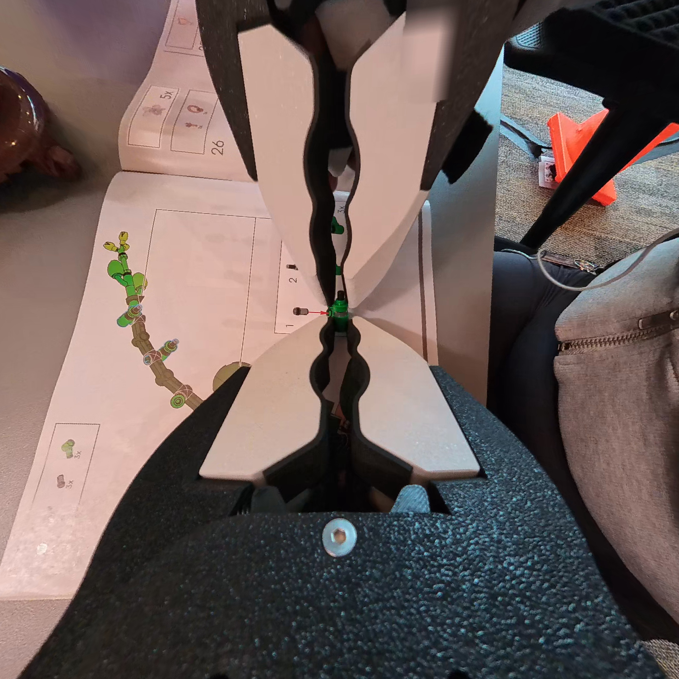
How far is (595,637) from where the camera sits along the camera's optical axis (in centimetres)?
4.1

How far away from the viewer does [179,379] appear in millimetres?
133

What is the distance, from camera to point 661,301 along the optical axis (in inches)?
6.15

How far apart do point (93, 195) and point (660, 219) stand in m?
1.734

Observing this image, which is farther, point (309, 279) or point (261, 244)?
point (261, 244)

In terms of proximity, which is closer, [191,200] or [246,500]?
[246,500]

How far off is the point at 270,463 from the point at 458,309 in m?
0.129

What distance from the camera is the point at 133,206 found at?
153 mm

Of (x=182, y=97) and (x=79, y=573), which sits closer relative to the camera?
(x=79, y=573)

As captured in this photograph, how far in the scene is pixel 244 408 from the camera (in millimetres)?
81

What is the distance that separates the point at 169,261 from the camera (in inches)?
5.83

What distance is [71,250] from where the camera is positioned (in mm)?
145

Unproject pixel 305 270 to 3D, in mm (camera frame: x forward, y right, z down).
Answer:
(119, -14, -29)

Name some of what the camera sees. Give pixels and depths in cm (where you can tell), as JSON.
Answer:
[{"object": "grey carpet floor", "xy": [586, 228], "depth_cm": 106.4}, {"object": "little black peg", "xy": [341, 294], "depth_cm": 13.0}, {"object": "counter", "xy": [55, 121]}]

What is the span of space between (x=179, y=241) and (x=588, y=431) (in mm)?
268

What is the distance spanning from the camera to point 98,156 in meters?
0.162

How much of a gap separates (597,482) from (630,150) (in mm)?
349

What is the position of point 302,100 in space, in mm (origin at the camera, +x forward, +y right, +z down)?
(90, -12, -75)
